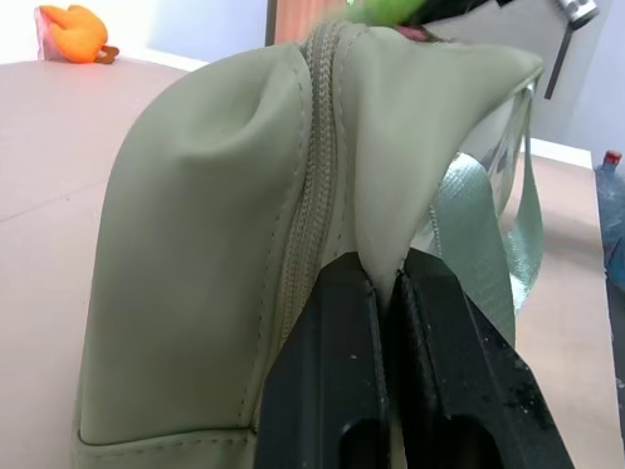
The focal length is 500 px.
Q: If I'm looking through this camera, how far away is the zipper at (307,233)? Tell me briefly.
A: Looks like 10.1 cm.
Q: need distance the surface at (257,162) to the zipper at (307,233)
Tell me briefly.
A: 1.7 cm
Q: Can you see whether the surface at (37,5) or the surface at (140,443) is farther from the camera? Tell me briefly.
A: The surface at (37,5).
Q: If I'm looking through this camera, how far away is the surface at (247,55)? Tell me briefly.
A: Roughly 11.2 cm.
Q: I want to know how far the surface at (245,433) is from the camera. Answer in a sentence.
A: I'd say 10.5 cm.
Q: Please compute the straight-line distance between the surface at (140,443) and the surface at (309,209). Answer in a sentence.
A: I'd say 6.3 cm.
